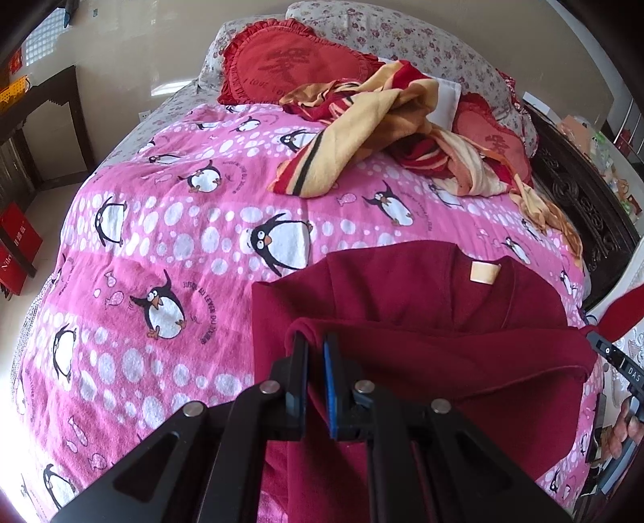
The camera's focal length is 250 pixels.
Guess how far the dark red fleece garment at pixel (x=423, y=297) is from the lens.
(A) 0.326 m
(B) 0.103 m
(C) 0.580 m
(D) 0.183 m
D
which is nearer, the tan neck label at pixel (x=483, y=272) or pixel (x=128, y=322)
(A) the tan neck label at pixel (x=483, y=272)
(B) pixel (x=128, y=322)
B
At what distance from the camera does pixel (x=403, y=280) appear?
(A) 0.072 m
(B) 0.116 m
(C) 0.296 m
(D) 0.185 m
D
